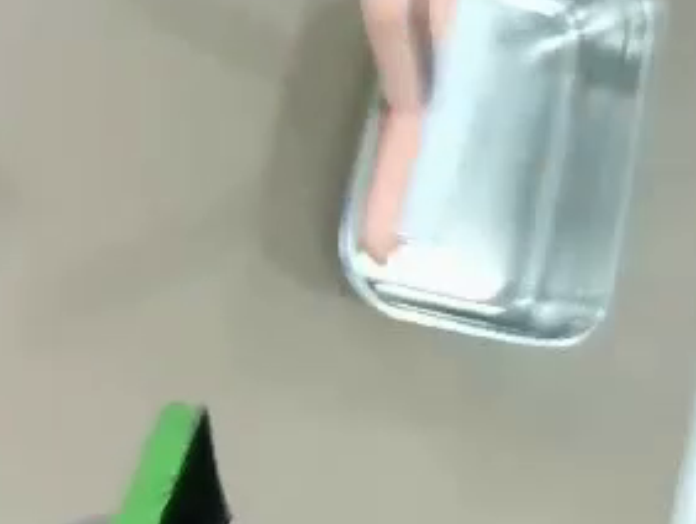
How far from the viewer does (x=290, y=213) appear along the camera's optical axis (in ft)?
1.308

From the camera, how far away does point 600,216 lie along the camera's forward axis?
401mm

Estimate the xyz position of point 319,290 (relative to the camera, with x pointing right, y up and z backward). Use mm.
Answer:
(-13, -13, -403)

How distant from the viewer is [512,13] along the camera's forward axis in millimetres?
430

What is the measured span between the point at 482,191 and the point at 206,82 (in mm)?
142

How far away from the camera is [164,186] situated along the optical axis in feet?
1.250

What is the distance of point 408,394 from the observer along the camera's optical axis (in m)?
0.416

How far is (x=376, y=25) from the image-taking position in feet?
1.047

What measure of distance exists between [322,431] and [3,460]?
0.466 ft

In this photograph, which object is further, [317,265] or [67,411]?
[317,265]

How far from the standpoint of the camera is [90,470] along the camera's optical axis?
1.213 ft

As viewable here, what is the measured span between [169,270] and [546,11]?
22.6 centimetres

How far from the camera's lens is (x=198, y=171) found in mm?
386

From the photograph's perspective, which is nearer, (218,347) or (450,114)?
(218,347)

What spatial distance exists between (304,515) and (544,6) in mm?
274

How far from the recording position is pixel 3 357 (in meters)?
0.359

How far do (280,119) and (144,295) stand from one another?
0.321 ft

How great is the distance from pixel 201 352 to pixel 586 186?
19.5cm

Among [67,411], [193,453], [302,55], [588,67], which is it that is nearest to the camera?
[193,453]

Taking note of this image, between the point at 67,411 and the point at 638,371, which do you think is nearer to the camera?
the point at 67,411

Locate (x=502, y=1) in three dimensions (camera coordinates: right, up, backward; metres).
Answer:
(0.075, 0.129, -0.427)

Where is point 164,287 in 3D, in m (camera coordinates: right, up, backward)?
(-0.079, -0.012, -0.381)

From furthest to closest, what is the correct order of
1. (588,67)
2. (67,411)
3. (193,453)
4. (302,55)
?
1. (588,67)
2. (302,55)
3. (67,411)
4. (193,453)
